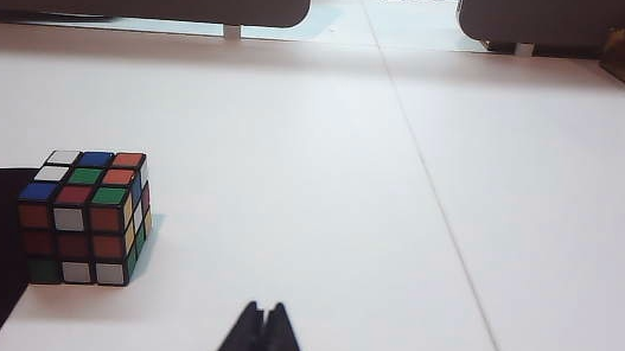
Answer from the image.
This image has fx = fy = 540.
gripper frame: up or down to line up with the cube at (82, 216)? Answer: down
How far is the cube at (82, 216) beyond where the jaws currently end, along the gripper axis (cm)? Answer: 16 cm
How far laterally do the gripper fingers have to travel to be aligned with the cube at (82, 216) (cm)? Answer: 12 cm left
